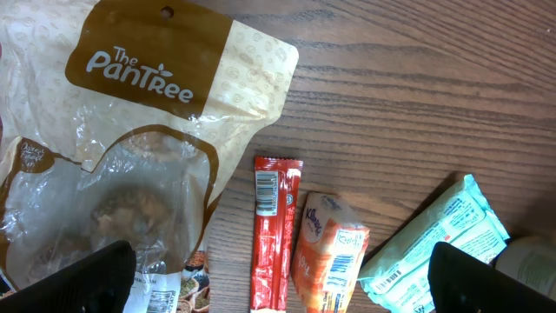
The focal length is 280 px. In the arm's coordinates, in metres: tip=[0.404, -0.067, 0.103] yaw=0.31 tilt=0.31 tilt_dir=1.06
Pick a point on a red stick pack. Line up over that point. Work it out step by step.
Red stick pack: pixel (276, 170)
Spot straight below the gripper: (241, 168)
Offset right in the image: about 0.023 m
Offset up in the image: about 0.000 m
Image right, in the arm's axes = (cos(yaw), sin(yaw)) = (cos(0.31), sin(0.31)) = (0.952, 0.305)
Image up, in the arm's axes = (-sin(yaw), cos(yaw)) = (-0.305, 0.952)
Move = offset right * image right + offset up * image up = 0.023 * (0.952, 0.305) + 0.000 * (-0.305, 0.952) = (0.022, 0.007) m
New position = tip + move = (0.404, -0.067) + (0.022, 0.007) = (0.426, -0.060) m
Length of the move = sqrt(0.022^2 + 0.007^2) = 0.023 m
Lined up to begin with (within 0.02 m)? 0.023 >= 0.02, so no
